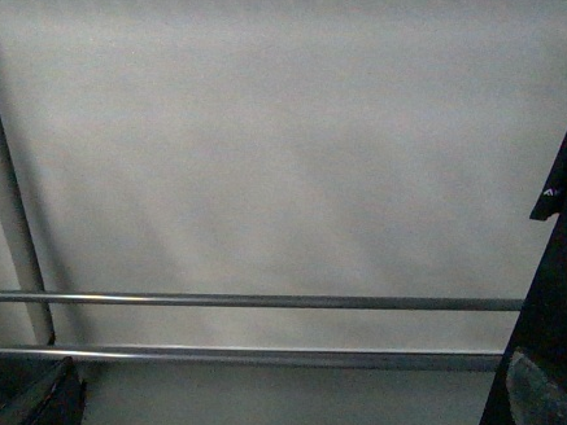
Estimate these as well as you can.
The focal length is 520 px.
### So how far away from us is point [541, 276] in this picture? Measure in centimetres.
approximately 73.8cm

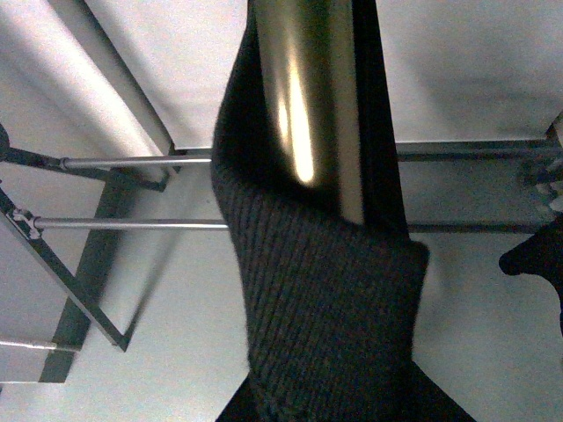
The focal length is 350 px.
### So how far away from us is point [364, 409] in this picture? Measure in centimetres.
approximately 6.4cm

